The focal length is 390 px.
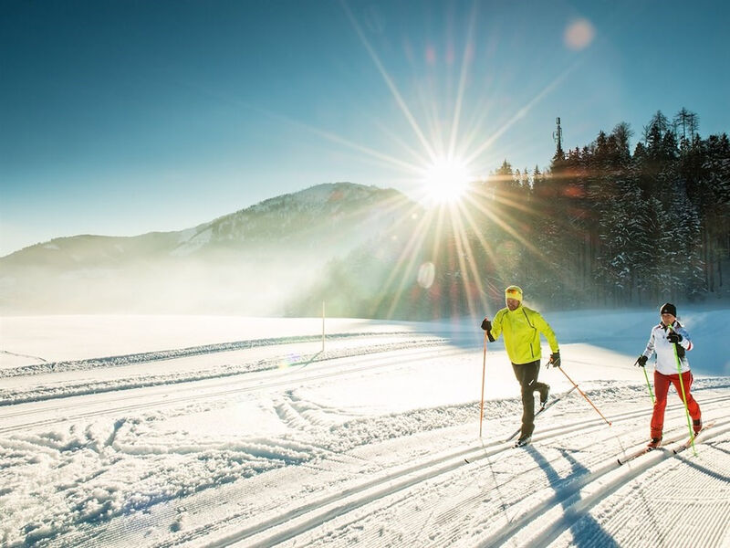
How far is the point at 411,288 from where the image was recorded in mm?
41438

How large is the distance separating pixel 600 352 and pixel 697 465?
12585mm

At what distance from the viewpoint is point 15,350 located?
42.5 ft

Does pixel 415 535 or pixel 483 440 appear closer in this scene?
pixel 415 535

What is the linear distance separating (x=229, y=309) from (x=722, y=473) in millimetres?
64075

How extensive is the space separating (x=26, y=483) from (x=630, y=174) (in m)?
41.9

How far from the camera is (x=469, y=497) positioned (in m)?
3.98

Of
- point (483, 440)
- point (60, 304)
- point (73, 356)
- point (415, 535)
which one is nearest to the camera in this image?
point (415, 535)

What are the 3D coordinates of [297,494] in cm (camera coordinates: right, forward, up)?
(-71, 414, -232)

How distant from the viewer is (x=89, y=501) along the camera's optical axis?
4020 millimetres

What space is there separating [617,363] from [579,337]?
26.7ft

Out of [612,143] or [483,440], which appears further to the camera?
[612,143]

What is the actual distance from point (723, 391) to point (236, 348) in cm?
1452

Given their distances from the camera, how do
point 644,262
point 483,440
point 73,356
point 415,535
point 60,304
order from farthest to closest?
point 60,304, point 644,262, point 73,356, point 483,440, point 415,535

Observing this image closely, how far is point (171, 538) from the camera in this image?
3459 millimetres

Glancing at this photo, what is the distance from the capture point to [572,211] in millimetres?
38750

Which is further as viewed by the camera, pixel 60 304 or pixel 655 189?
pixel 60 304

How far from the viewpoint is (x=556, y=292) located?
1495 inches

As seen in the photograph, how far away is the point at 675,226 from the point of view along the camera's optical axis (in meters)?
34.3

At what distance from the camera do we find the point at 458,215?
4178 centimetres

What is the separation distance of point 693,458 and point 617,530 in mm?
2536

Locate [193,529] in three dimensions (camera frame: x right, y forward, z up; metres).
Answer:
(-1.56, 3.57, -2.32)

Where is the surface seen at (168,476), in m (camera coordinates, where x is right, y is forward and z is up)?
(-2.28, 4.57, -2.35)
